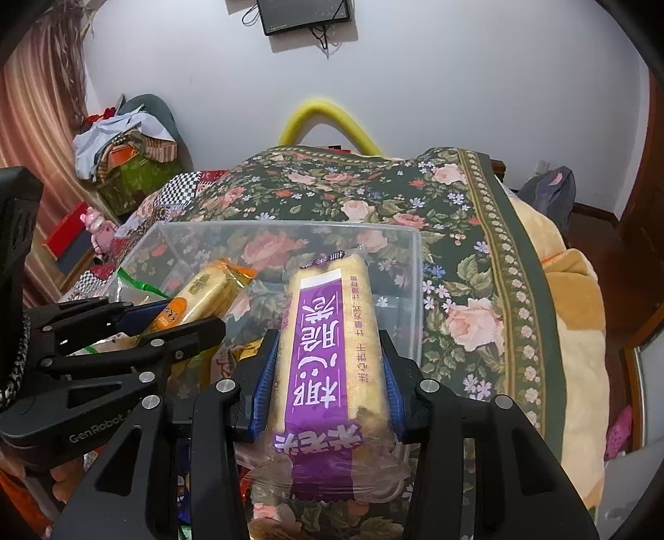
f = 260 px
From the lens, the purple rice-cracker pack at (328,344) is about 9.9 cm away.
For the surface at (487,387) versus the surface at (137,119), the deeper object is the surface at (137,119).
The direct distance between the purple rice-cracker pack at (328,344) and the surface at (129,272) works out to 20.7 cm.
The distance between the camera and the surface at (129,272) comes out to 19.0 cm.
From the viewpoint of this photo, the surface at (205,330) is 12.9 cm away.
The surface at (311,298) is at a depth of 12.3 cm.
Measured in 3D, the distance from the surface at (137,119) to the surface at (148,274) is 145.8 cm.
